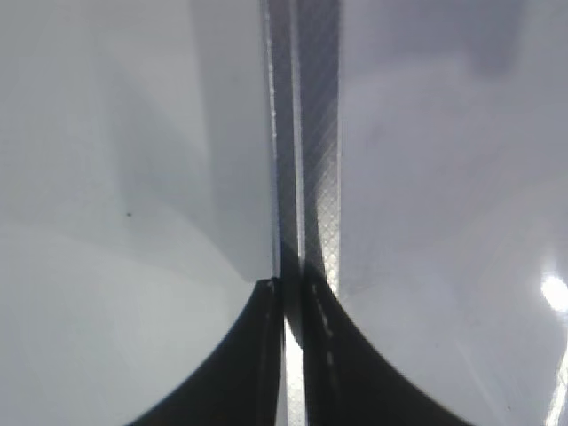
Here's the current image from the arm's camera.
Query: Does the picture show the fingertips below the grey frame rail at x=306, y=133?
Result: Yes.
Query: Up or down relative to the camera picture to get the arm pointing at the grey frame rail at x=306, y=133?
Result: I'd say up.
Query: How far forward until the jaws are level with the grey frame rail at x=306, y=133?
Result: 21 millimeters.
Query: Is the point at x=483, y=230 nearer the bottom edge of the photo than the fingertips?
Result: No.
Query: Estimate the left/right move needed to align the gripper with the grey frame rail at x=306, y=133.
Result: Roughly 3 millimeters right.
